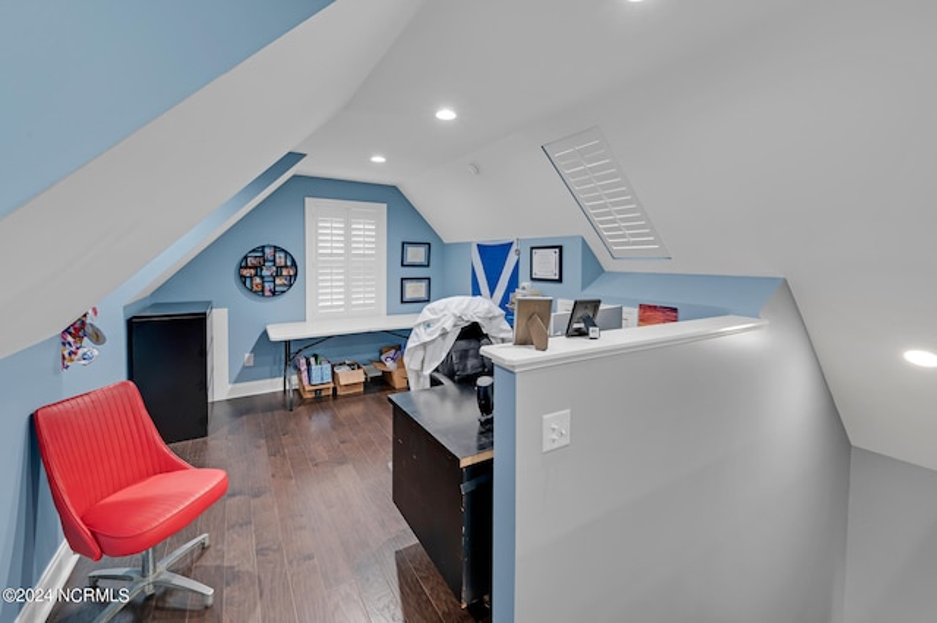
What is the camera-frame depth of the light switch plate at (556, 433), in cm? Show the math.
Opposite edges: (556, 411), (556, 449)
Physical size parallel to the image plane ~ 12.9 cm
Size in pixels = 449 - 411 = 38 px
Focal length ~ 440 px
Distance from the camera = focal length * physical size / size in pixels = 440 * 12.9 / 38 = 149.4 cm
